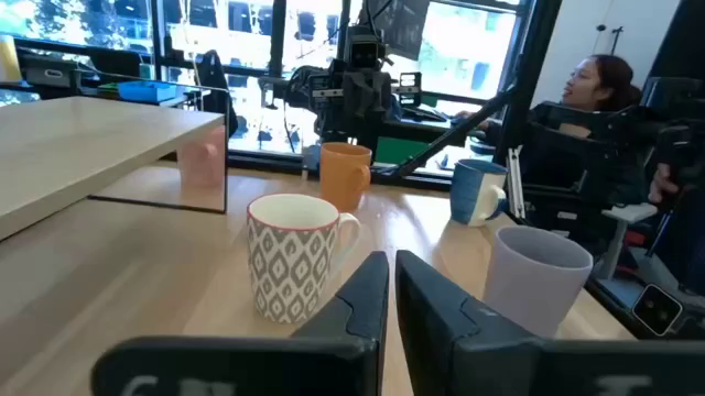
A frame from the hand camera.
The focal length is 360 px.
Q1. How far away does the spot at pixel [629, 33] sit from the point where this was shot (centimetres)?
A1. From the viewpoint of this photo, the spot at pixel [629, 33] is 272 cm away.

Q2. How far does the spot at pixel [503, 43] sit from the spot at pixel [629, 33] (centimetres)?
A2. The spot at pixel [629, 33] and the spot at pixel [503, 43] sit about 98 cm from each other.

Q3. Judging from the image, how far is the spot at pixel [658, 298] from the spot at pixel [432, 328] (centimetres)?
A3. Taking depth into account, the spot at pixel [658, 298] and the spot at pixel [432, 328] are 46 cm apart.

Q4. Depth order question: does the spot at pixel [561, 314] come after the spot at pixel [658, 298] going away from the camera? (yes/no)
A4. No.

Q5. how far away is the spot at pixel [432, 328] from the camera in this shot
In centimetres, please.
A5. The spot at pixel [432, 328] sits 7 cm from the camera.

